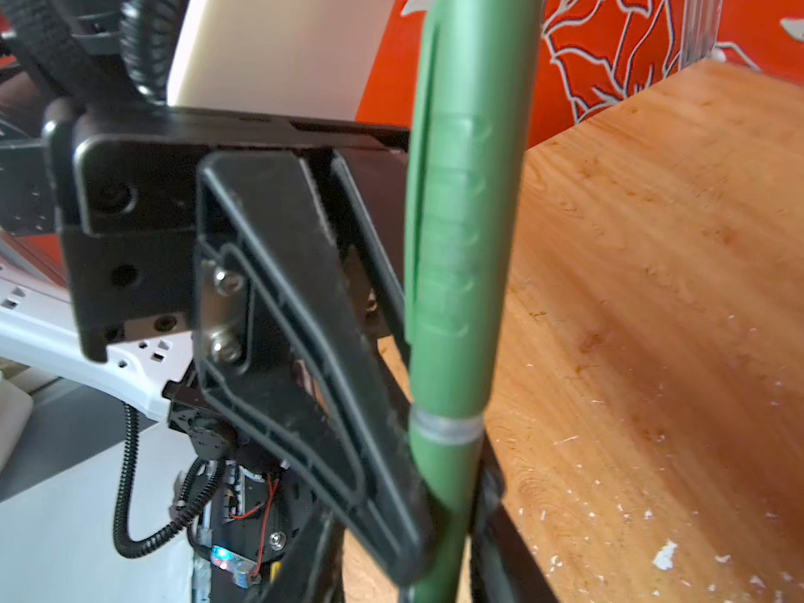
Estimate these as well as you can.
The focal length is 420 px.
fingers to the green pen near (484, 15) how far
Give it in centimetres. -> 9.1 centimetres away.
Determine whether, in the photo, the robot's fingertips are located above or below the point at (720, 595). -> In the photo, the robot's fingertips are above the point at (720, 595).
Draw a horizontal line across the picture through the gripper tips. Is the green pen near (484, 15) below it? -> No.
